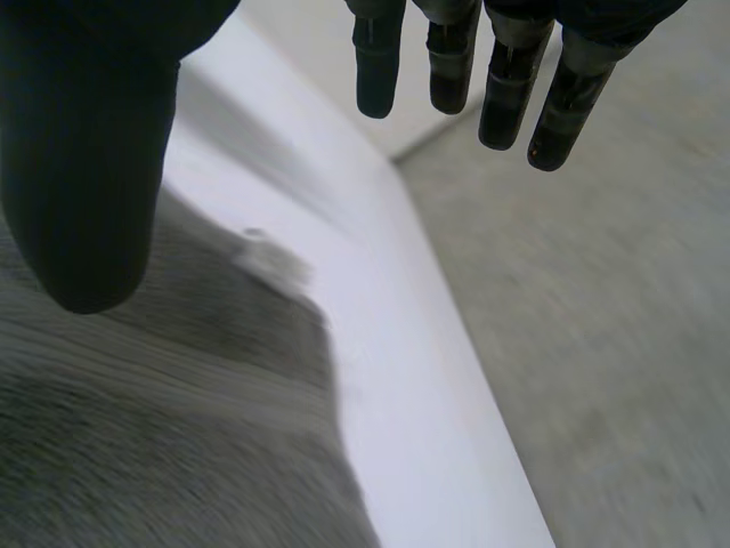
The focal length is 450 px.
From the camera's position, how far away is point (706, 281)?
563mm

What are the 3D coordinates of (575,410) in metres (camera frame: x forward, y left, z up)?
(0.595, -0.286, -0.187)

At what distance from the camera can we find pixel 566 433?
0.591 m

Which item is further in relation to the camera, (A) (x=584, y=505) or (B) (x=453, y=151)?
(B) (x=453, y=151)

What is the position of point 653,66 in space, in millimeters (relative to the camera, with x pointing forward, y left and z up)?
(701, -460, 321)

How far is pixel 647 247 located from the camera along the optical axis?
61.5 centimetres

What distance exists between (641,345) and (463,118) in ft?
1.725

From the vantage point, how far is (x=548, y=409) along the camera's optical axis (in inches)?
24.17

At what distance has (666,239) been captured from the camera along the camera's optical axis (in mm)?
604

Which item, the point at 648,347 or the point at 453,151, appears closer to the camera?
the point at 648,347

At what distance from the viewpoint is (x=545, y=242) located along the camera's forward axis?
69.9 cm

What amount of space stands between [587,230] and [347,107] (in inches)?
17.57

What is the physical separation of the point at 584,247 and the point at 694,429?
0.270 metres

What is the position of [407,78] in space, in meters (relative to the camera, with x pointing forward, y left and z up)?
(0.790, -0.083, 0.339)

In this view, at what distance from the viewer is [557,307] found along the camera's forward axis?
65.4 cm

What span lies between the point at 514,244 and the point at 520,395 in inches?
9.36

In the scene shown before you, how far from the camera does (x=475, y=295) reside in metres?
0.735

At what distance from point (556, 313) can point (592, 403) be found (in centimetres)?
13.2

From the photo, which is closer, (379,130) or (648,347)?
(648,347)

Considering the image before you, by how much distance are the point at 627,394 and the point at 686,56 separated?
51.9 centimetres

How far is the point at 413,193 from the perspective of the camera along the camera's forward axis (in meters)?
0.886
